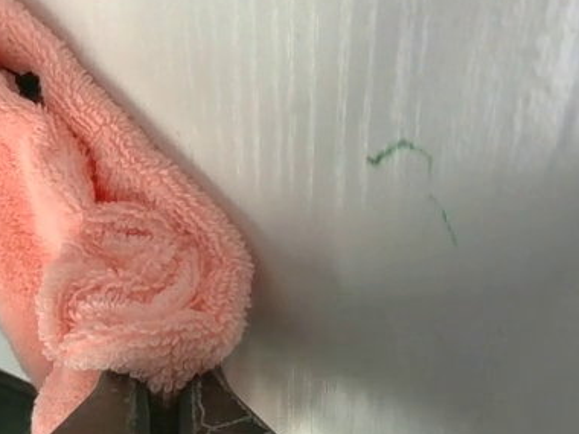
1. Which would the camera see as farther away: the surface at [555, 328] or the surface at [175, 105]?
the surface at [175, 105]
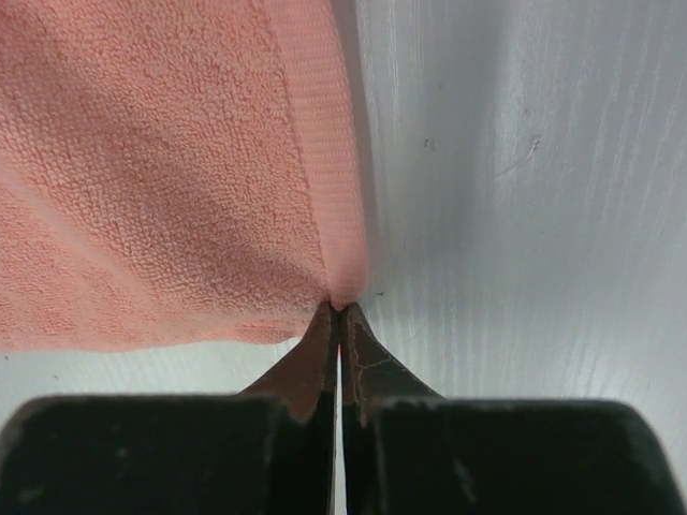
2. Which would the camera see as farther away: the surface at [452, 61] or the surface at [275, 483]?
the surface at [452, 61]
